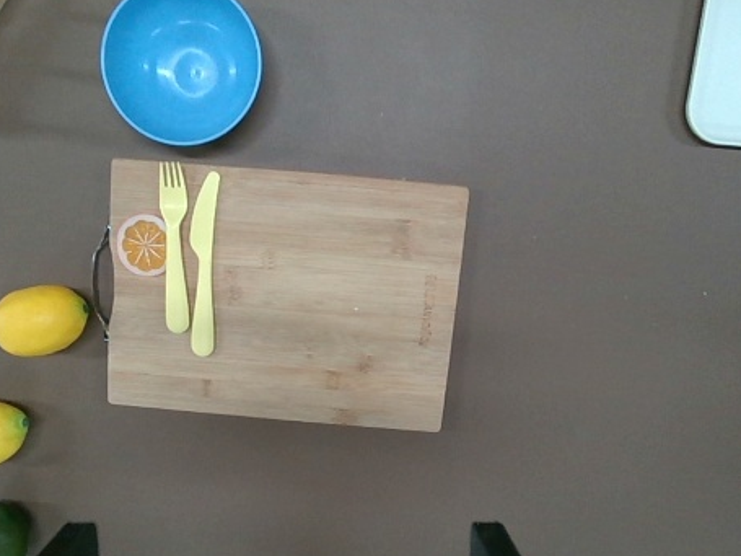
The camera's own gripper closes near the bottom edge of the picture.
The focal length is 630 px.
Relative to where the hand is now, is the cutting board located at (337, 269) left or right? right
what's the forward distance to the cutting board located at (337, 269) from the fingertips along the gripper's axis 432mm
